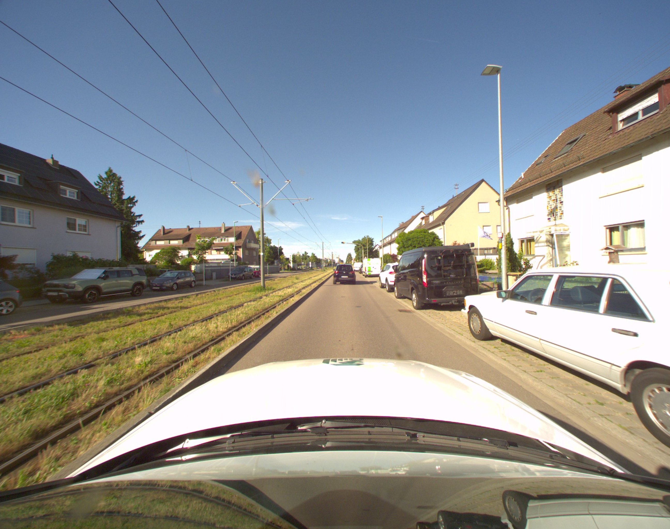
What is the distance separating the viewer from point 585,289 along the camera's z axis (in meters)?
2.86

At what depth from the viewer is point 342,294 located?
13335 mm

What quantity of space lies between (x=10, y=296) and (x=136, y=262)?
2404 centimetres

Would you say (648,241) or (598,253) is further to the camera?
(598,253)

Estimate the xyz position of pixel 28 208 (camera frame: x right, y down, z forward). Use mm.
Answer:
(-22632, -3889, 18216)

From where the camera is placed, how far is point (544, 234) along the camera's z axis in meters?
15.1

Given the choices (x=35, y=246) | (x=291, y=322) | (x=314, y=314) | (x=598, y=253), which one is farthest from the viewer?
(x=35, y=246)

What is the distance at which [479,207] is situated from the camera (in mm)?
29161

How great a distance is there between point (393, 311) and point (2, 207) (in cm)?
2637

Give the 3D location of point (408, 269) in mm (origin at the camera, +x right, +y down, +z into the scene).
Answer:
(2545, 220, 9224)

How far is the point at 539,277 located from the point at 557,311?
0.67 metres

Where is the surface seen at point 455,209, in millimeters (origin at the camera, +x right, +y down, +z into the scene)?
(13485, -6097, 29132)

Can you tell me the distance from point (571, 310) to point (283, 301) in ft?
31.7

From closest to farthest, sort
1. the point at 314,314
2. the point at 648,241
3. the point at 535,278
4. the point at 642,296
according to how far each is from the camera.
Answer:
the point at 642,296 → the point at 535,278 → the point at 314,314 → the point at 648,241

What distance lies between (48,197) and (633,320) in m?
31.0

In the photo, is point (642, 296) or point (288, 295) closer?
point (642, 296)

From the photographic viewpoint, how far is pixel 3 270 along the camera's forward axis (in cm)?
1397

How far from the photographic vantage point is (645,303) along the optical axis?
222 centimetres

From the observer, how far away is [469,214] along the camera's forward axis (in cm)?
2914

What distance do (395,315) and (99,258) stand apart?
28969 millimetres

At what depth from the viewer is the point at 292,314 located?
779 cm

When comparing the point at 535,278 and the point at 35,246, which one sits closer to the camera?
the point at 535,278

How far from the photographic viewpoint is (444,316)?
283 inches
